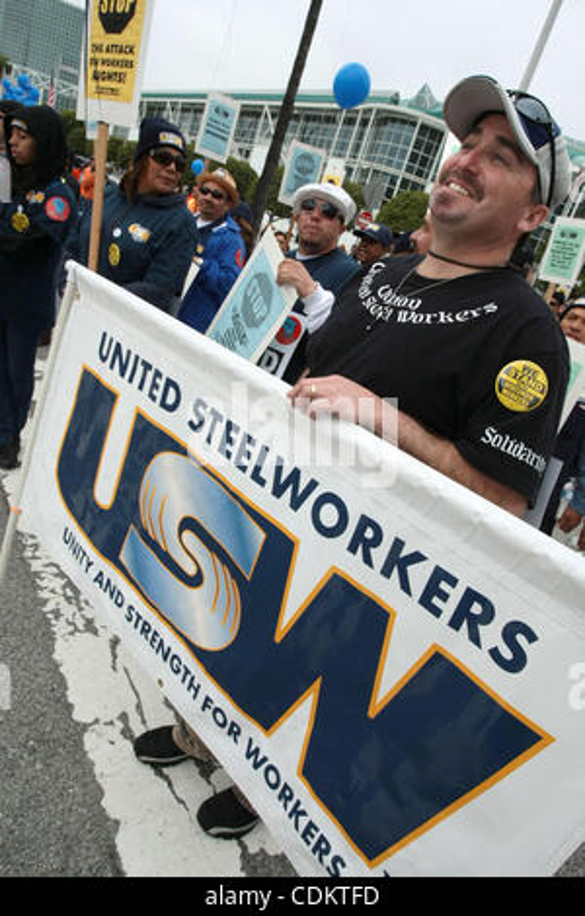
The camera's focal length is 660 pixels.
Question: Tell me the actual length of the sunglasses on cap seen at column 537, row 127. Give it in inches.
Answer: 8 inches

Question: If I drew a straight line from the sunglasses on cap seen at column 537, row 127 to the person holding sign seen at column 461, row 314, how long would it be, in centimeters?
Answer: 40 centimeters

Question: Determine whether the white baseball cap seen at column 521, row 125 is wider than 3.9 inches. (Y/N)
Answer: Y

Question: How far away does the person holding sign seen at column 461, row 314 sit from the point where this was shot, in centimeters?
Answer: 117 centimeters

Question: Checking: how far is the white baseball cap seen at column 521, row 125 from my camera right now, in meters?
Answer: 1.21 meters

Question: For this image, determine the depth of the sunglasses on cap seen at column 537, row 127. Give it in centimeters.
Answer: 123 centimeters

